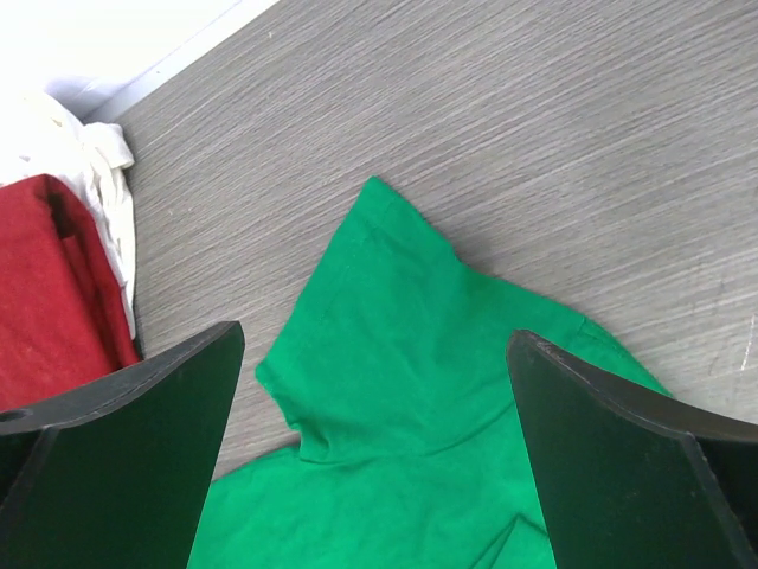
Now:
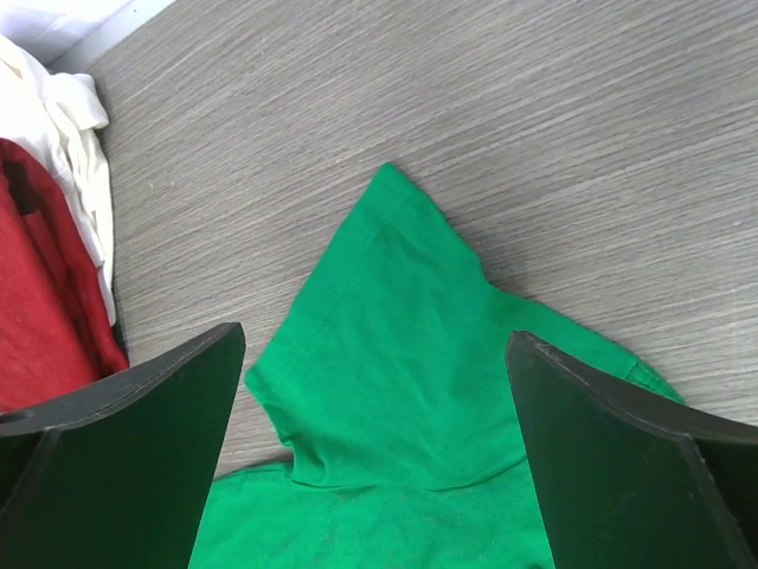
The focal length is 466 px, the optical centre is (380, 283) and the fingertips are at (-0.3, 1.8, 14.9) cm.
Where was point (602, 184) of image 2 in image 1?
[545, 180]
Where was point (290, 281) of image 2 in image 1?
[294, 284]
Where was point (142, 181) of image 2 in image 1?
[163, 210]
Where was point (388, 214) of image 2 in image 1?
[376, 218]
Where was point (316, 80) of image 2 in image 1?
[313, 116]
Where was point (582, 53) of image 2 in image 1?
[521, 82]
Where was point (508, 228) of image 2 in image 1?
[474, 221]
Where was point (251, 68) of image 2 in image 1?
[258, 110]
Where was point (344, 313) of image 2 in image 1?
[341, 306]
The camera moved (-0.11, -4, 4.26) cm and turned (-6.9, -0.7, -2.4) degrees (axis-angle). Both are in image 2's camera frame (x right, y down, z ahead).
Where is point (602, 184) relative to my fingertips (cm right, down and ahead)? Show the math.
Same point in image 1: (545, 180)
Lens distortion: small
With the camera's turn undone = (545, 180) rotated by (6.9, 0.7, 2.4) degrees = (563, 126)
Shift in y = 126 - 184 = -58 px
Pixels from centre = 126 - 283 = -157 px
Depth = (focal length · move down - pixels from centre · move ahead) / shift = (466 · (-4) - (-157) · 4.26) / (-58) = (-1864 - (-668.82)) / (-58) = -1195.18 / (-58) = 20.6 cm
Right of the camera = (x - centre x) · depth / focal length = (602 - 380) · 20.6 / 466 = 9.8 cm
Down from the camera = (y - centre y) · depth / focal length = (184 - 283) · 20.6 / 466 = -4.4 cm
Offset = (right, down, depth) - fingertips = (9.8, -4.4, 20.6) - (-0.3, 1.8, 14.9) = (10.1, -6.2, 5.7) cm
Would closing now pinch that exact spot? no
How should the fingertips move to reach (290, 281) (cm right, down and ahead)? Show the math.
Same point in image 1: (294, 284)
Lens distortion: small
With the camera's turn undone = (294, 284) rotated by (6.9, 0.7, 2.4) degrees = (300, 224)
Shift in y = 224 - 281 = -57 px
Pixels from centre = 224 - 283 = -59 px
Depth = (focal length · move down - pixels from centre · move ahead) / shift = (466 · (-4) - (-59) · 4.26) / (-57) = (-1864 - (-251.34)) / (-57) = -1612.66 / (-57) = 28.3 cm
Right of the camera = (x - centre x) · depth / focal length = (290 - 380) · 28.3 / 466 = -5.5 cm
Down from the camera = (y - centre y) · depth / focal length = (281 - 283) · 28.3 / 466 = -0.1 cm
Offset = (right, down, depth) - fingertips = (-5.5, -0.1, 28.3) - (-0.3, 1.8, 14.9) = (-5.2, -1.9, 13.4) cm
Would closing now pinch that exact spot? no
